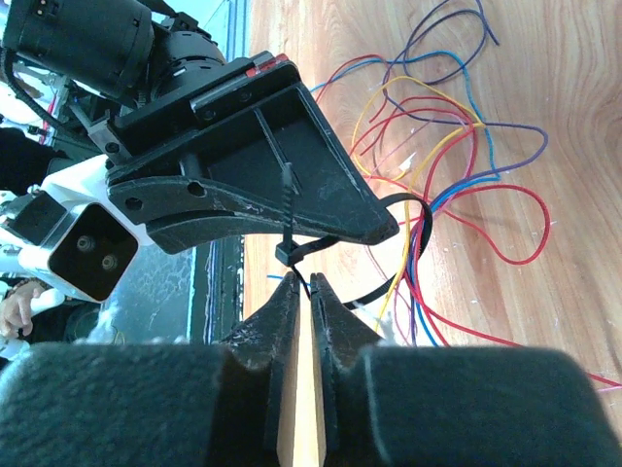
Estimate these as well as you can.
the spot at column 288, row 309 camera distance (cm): 10.3
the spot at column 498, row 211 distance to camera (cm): 23.9
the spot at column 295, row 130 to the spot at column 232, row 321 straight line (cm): 31.4
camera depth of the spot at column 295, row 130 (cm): 16.9
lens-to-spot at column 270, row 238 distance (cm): 41.6
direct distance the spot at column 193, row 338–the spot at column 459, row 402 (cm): 50.3
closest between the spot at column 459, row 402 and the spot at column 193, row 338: spot at column 459, row 402
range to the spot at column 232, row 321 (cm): 43.3
